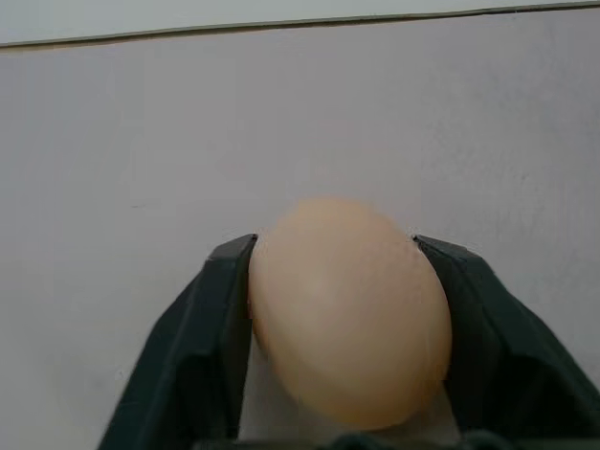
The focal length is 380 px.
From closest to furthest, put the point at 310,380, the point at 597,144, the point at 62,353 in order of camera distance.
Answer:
the point at 310,380, the point at 62,353, the point at 597,144

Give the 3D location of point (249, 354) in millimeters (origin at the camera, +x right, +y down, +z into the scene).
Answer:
(-11, 29, 83)

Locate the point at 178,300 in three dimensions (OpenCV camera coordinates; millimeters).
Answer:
(-23, 14, 70)

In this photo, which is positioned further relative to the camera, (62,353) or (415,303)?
(62,353)

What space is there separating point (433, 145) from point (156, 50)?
13.0 cm

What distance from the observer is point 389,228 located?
8.1 cm

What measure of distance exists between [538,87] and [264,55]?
107 millimetres

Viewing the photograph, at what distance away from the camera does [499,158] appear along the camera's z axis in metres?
0.122

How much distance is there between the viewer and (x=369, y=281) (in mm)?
69

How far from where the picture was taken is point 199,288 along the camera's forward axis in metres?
0.070

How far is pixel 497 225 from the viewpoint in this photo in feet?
0.352

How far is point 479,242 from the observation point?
10.3 cm

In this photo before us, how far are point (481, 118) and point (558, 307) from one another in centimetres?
7.1

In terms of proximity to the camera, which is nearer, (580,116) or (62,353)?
(62,353)

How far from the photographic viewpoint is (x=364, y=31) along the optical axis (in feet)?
0.530

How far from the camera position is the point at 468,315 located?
0.069m

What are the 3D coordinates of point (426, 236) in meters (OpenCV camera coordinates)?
(0.035, 0.003, 0.103)

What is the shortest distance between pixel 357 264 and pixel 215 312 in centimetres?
2.7

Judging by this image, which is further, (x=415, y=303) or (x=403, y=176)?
(x=403, y=176)

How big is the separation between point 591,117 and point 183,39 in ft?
0.547

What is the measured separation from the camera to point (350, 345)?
6.5 centimetres

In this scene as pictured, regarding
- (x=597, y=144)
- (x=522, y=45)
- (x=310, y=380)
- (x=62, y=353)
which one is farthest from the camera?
(x=522, y=45)

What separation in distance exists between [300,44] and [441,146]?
7.8cm
